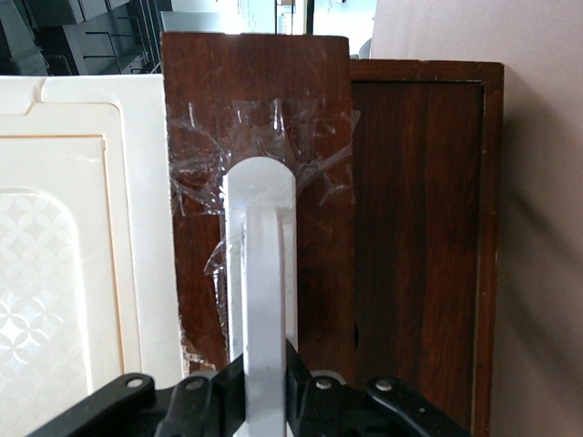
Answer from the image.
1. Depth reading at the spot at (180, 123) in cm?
roughly 14.4 centimetres
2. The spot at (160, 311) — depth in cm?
roughly 24.1 centimetres
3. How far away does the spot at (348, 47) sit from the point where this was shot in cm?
roughly 14.3 centimetres
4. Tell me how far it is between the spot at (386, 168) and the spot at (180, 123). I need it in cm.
roughly 13.1 centimetres
